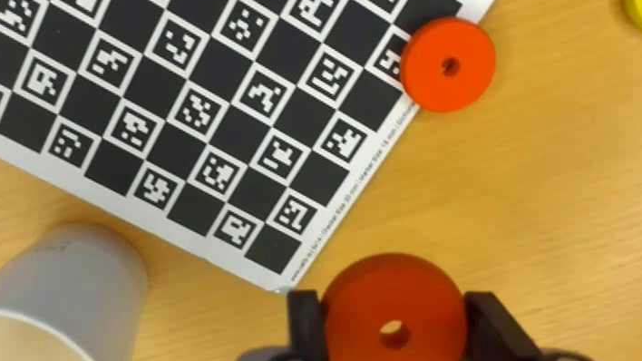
The camera is separated from the black-and-white chequered board by ten inches.
In this image, the depth of the round orange block at (449, 52) is roughly ten inches.
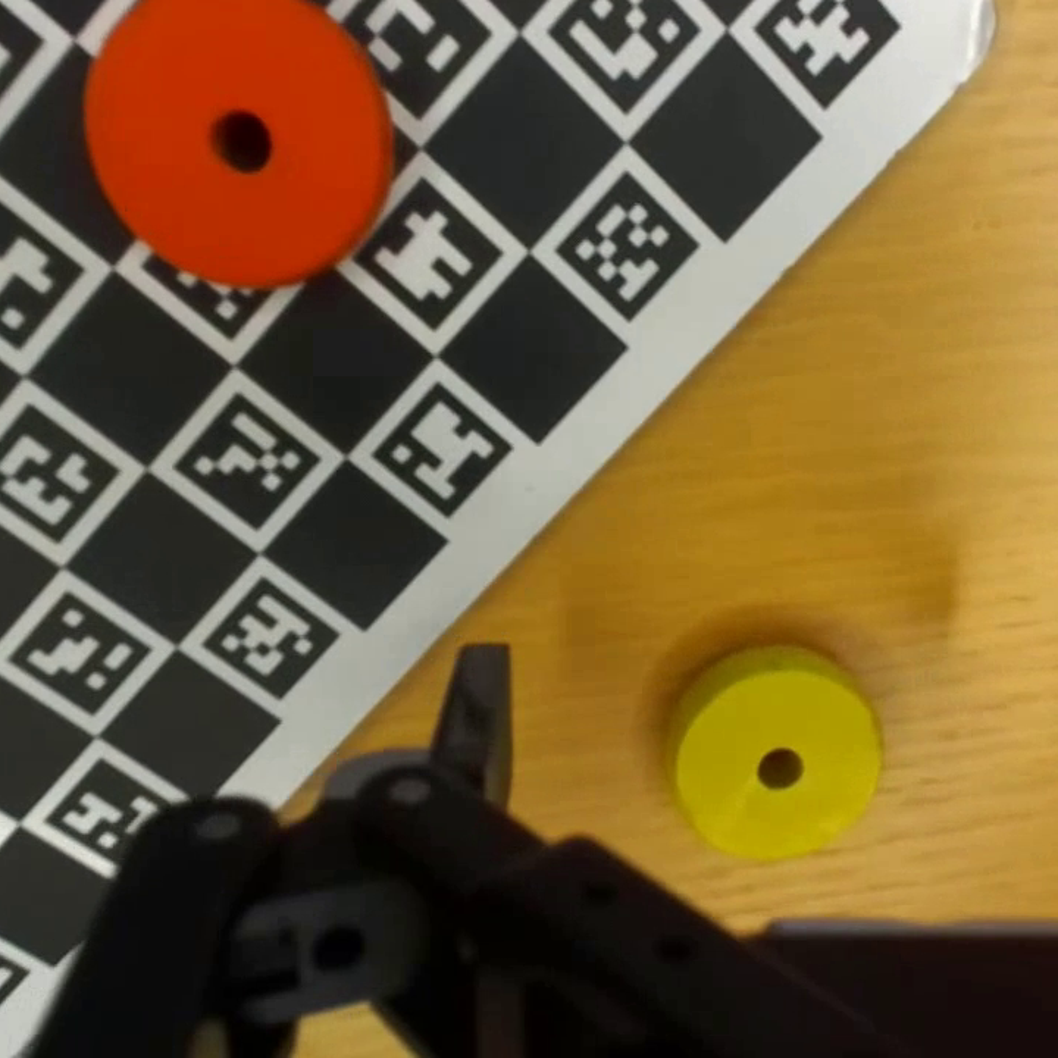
The camera is separated from the round orange block at (238, 127) by five inches.
In this image, the depth of the checkered board is roughly six inches.
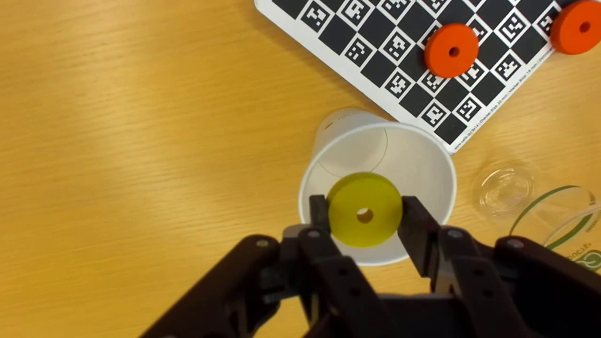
The camera is separated from the round orange block at (451, 46) by ten inches.
In this image, the depth of the black-and-white chequered board is roughly ten inches.
